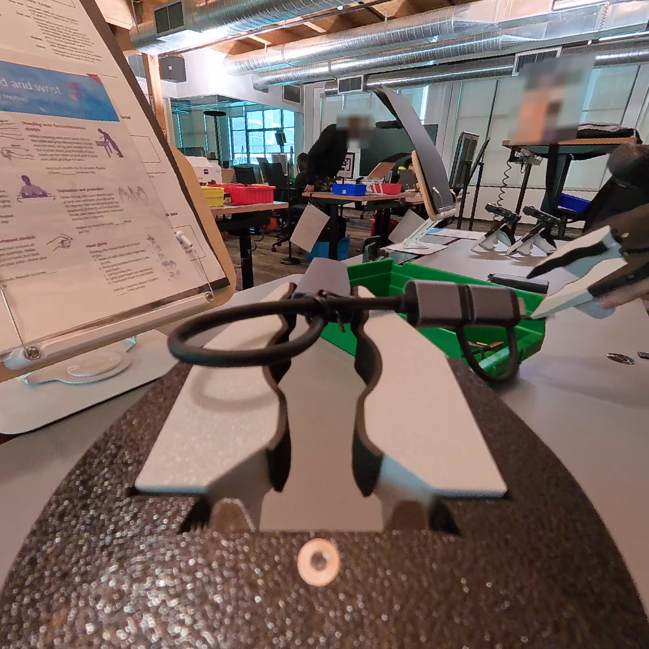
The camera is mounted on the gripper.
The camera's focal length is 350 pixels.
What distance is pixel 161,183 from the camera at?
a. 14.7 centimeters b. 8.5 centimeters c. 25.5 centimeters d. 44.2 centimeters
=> d
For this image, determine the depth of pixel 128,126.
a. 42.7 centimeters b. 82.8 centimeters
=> a
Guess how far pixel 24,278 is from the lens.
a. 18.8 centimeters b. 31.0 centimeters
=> b
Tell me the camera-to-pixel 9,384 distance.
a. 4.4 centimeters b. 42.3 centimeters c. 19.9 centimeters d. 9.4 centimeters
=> b
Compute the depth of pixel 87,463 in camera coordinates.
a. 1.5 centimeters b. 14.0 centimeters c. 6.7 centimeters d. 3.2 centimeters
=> c
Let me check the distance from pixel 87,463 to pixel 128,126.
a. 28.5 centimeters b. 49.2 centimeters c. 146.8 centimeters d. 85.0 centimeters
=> b
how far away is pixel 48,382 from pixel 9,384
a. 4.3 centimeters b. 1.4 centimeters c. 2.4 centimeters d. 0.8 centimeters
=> a
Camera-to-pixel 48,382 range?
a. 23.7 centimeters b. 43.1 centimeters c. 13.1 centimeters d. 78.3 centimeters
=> b
